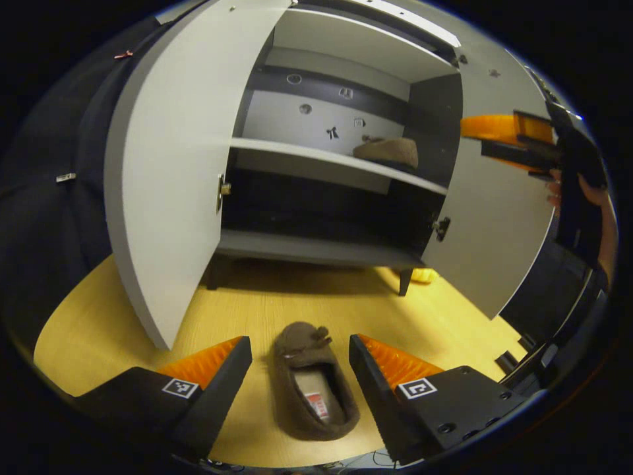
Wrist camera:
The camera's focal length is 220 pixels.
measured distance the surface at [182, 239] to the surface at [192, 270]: 2.4 inches
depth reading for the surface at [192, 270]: 8.4 inches
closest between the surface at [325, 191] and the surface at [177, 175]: the surface at [177, 175]
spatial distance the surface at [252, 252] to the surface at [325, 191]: 13.6 inches
